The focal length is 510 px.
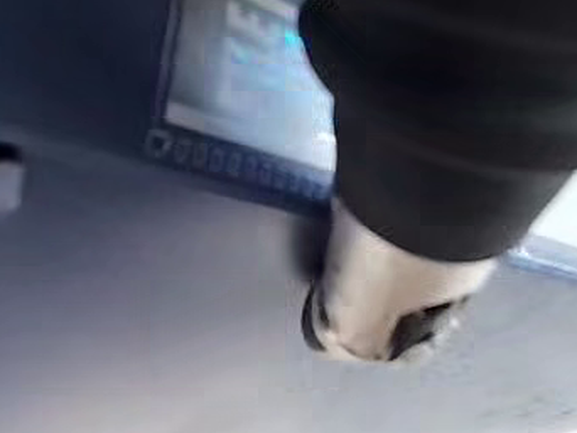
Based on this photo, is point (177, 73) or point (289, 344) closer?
point (177, 73)

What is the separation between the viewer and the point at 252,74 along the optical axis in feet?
0.265

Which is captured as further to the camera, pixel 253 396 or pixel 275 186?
pixel 253 396

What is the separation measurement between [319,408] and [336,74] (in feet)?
0.410

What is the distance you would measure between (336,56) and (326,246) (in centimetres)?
4.0

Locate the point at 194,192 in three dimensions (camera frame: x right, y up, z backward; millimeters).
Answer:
(-14, 4, -77)

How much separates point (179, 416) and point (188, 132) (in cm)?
9.4

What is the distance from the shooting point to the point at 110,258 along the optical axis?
0.278 ft

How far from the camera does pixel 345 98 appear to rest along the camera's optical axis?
0.200 ft

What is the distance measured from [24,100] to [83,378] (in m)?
0.068

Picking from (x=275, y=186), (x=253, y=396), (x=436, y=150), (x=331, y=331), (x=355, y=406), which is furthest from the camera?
(x=355, y=406)

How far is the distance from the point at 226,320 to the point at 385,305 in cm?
3.5

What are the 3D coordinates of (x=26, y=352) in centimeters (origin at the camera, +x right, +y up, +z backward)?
(-5.0, -2.5, -9.8)

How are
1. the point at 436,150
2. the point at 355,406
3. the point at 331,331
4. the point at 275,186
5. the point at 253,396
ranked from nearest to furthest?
the point at 436,150, the point at 275,186, the point at 331,331, the point at 253,396, the point at 355,406

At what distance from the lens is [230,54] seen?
0.079 metres

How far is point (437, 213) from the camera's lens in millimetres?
66

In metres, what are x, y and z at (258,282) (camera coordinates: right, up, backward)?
(-0.006, -0.012, -0.098)

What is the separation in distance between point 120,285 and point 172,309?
13 millimetres

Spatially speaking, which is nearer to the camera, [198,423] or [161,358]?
[161,358]

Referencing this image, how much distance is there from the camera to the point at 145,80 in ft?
0.234

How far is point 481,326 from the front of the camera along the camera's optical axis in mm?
144

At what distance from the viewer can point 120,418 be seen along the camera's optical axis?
13.1cm

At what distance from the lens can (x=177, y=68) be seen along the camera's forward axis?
7.4cm
